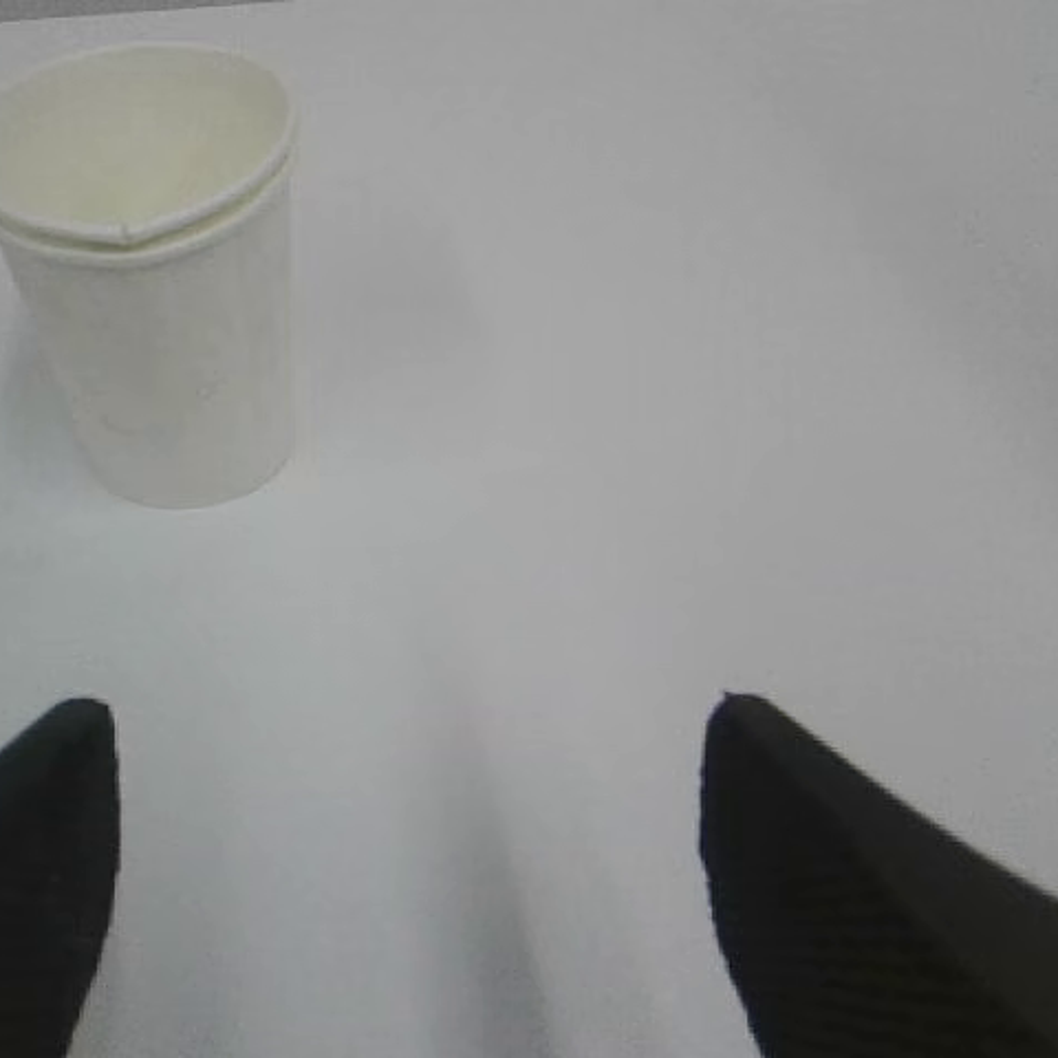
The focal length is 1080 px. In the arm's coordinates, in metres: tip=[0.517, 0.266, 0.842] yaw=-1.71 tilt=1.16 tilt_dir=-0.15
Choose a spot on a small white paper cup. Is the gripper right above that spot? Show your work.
Small white paper cup: at (144, 274)
Where the gripper would land: (392, 1053)
Error right in the image ≈ -0.048 m
Error up in the image ≈ 0.107 m
Image right, in the arm's axes = (cos(yaw), sin(yaw)) = (cos(-1.71), sin(-1.71)) = (-0.139, -0.990)
Image up, in the arm's axes = (-sin(yaw), cos(yaw)) = (0.990, -0.139)
Move = error right × image right + error up × image up = -0.048 × (-0.139, -0.990) + 0.107 × (0.990, -0.139) = (0.113, 0.033) m
Target = tip + move = (0.517, 0.266) + (0.113, 0.033) = (0.630, 0.299) m
Length of the move = √(0.113² + 0.033²) = 0.118 m
Lined up (within 0.02 m)? 0.118 ≥ 0.02, so no
